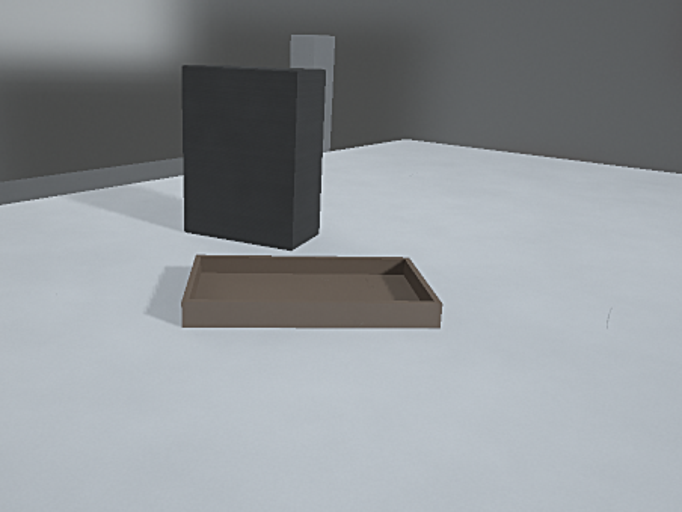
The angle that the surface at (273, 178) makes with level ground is 90°.
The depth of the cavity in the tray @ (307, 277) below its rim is 0.8 centimetres.
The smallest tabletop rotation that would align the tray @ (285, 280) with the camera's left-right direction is 7°.
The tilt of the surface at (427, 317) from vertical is 0°.
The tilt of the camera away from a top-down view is 72°.
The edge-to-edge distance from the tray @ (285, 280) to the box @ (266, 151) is 3.9 centimetres.
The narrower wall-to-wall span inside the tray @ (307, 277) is 5.2 centimetres.
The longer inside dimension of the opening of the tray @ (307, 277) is 9.6 centimetres.
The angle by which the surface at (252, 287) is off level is 0°.
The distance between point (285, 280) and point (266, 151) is 7.7 centimetres.
